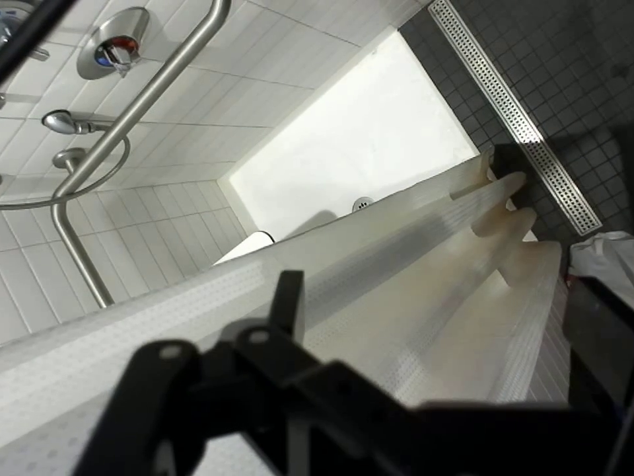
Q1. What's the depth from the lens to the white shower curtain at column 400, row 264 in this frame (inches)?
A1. 25.6 inches.

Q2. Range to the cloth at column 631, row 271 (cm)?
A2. 139.1 centimeters.

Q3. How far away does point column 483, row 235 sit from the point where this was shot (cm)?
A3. 124.3 centimeters.

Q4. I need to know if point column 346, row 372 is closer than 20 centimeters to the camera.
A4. Yep.

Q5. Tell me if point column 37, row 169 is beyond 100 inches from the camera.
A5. Nope.

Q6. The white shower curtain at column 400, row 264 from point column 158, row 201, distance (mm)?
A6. 1407 millimeters.

